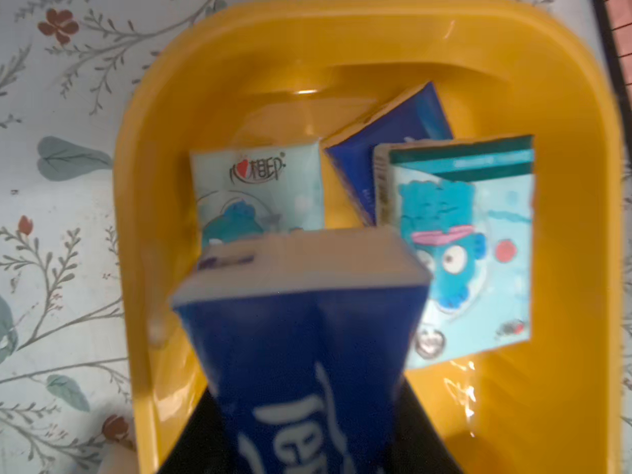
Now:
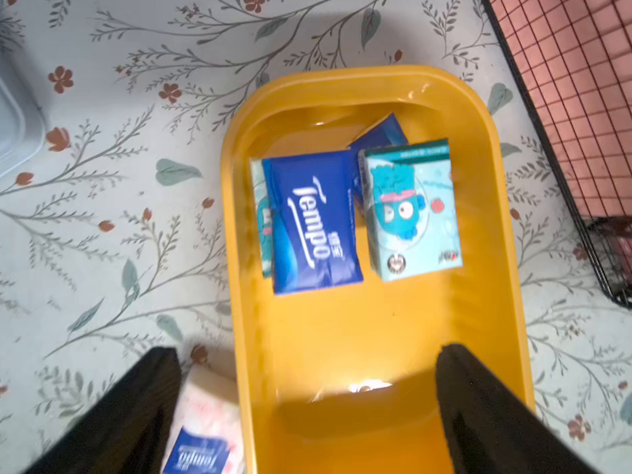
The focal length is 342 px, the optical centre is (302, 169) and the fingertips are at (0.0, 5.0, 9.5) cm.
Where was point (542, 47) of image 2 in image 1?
out of view
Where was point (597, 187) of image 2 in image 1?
out of view
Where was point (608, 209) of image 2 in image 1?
out of view
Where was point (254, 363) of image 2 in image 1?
out of view
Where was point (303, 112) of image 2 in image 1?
[281, 71]
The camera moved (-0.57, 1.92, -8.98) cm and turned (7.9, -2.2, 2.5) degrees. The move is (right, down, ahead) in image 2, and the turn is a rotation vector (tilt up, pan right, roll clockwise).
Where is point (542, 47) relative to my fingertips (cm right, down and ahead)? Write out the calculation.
In image 1: out of view, so can't triangulate
Depth ≈ 24.5 cm
Right of the camera ≈ 17.3 cm
Down from the camera ≈ -8.2 cm
From the fingertips = (right, down, depth) − fingertips = (17.3, -8.2, 24.5) − (0.0, 5.0, 9.5) = (17.3, -13.2, 15.0) cm
Between the fingers? no
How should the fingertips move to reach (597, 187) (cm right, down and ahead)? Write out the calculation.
In image 1: out of view, so can't triangulate
Depth ≈ 24.4 cm
Right of the camera = (x − centre x) × depth ÷ focal length = (597 − 302) × 24.4 ÷ 342 = 21.0 cm
Down from the camera = (y − centre y) × depth ÷ focal length = (187 − 169) × 24.4 ÷ 342 = 1.3 cm
From the fingertips = (right, down, depth) − fingertips = (21.0, 1.3, 24.4) − (0.0, 5.0, 9.5) = (21.0, -3.7, 14.9) cm
Between the fingers? no
